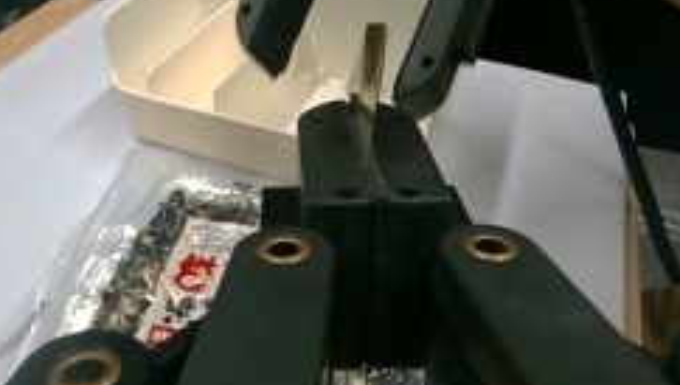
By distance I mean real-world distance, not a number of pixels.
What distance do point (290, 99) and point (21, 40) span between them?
287 millimetres

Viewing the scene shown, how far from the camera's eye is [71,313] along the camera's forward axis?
321mm

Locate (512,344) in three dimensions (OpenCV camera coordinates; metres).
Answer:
(0.017, 0.015, 0.060)

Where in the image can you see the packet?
(369, 71)

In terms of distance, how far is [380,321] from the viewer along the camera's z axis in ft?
0.291

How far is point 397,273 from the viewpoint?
86 mm

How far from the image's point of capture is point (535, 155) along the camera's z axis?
459 mm

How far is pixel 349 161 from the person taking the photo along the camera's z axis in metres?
0.097

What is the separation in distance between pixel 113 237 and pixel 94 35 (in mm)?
280

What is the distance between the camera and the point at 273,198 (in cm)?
10.1

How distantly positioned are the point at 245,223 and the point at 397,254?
0.295m

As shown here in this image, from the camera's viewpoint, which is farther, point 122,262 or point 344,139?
point 122,262

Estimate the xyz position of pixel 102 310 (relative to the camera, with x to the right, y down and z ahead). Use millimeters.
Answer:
(-127, 63, 320)

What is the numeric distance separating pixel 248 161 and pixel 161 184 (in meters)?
0.060

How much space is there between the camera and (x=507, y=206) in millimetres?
418

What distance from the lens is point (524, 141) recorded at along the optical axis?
0.472 metres

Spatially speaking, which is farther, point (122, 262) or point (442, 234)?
point (122, 262)

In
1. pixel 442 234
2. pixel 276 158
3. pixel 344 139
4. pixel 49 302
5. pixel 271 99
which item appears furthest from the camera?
pixel 271 99
